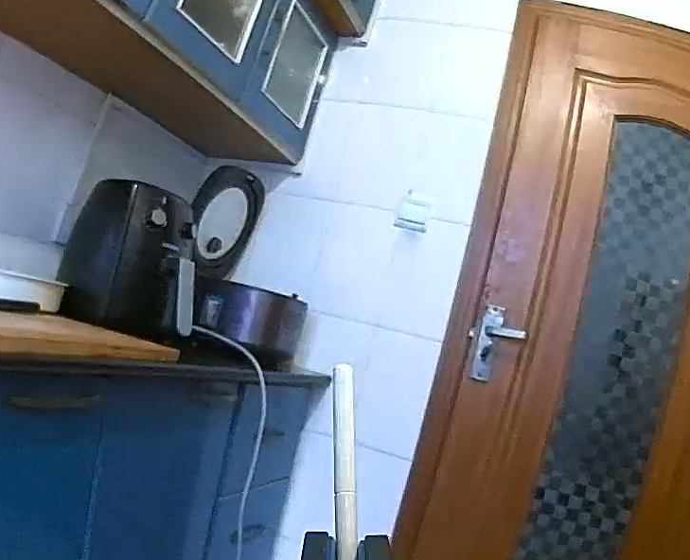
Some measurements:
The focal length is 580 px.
Query: What's the depth of point column 521, row 111 in this frame? Answer in cm. Leave out the unit.
Result: 142
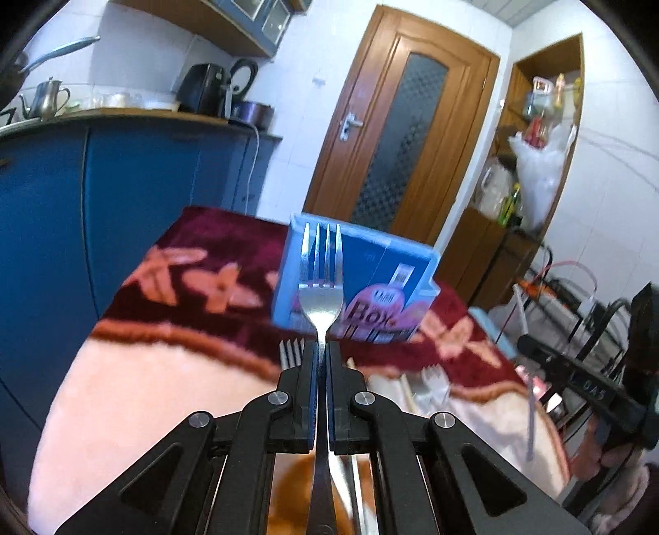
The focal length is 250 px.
Query: What's the depth of point column 322, row 176 in this frame? Answer in cm. Leave out the unit.
Result: 143
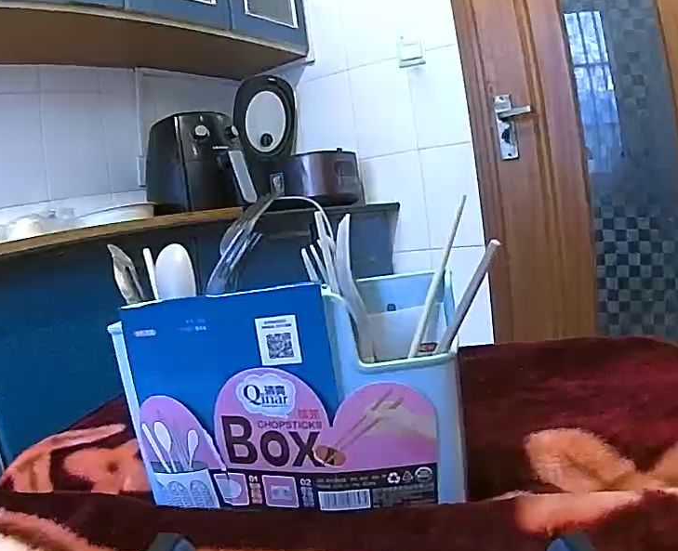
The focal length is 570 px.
Query: What's the depth of point column 629, row 221 in this frame? Answer in cm. Leave out the unit.
Result: 134
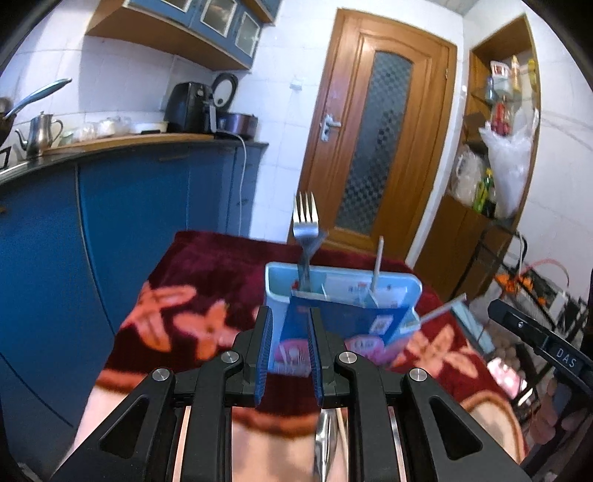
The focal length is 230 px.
Query: What's the depth of point column 177, row 287 in this frame? Answer in cm. Leave out the unit.
Result: 32
